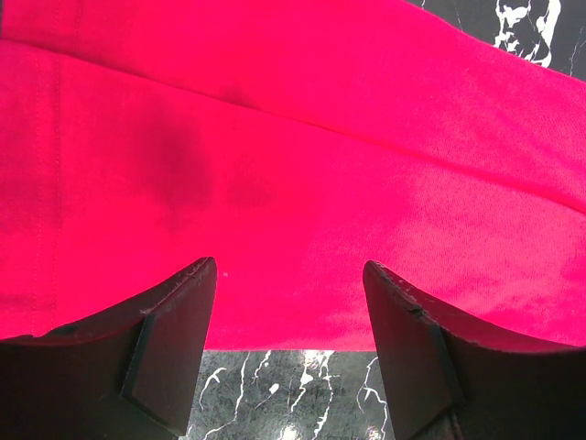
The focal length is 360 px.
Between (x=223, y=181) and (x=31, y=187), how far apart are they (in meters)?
0.076

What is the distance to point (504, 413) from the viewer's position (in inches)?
2.25

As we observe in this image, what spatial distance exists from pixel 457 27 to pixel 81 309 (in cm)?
24.5

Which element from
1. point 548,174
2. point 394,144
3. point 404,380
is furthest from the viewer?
point 548,174

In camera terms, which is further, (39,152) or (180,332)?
(39,152)

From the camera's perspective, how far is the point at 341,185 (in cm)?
19.3

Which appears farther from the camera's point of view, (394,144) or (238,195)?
(394,144)

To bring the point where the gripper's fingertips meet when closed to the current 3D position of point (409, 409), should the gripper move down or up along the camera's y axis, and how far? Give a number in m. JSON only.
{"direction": "down", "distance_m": 0.030}

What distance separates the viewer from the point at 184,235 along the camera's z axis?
169 mm

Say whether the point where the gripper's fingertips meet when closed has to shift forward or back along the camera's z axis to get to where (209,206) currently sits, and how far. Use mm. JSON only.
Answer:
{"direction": "forward", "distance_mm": 21}

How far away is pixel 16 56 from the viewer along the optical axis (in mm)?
128

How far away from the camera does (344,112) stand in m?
0.185

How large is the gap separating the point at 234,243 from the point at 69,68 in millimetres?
100

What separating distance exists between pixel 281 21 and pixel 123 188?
0.340 ft

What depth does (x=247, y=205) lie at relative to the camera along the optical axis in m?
0.177

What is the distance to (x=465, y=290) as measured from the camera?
0.808 feet

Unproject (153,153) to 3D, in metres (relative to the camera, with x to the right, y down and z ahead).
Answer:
(-0.061, -0.030, 0.154)

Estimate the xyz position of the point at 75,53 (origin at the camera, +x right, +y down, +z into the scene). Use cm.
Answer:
(-8.4, -6.5, 13.6)

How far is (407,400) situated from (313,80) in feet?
0.471

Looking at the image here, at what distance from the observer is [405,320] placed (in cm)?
9.9

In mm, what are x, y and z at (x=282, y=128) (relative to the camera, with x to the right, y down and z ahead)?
(-6, -46, 174)

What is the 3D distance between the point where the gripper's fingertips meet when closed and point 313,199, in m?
0.053

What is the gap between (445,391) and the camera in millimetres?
73

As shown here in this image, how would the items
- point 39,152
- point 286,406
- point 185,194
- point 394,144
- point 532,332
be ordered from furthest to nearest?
point 532,332
point 286,406
point 394,144
point 185,194
point 39,152

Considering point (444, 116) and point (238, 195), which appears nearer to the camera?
point (238, 195)

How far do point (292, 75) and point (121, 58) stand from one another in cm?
7.4

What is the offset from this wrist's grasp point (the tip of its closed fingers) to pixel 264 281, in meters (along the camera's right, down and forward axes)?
(-0.014, 0.012, 0.041)
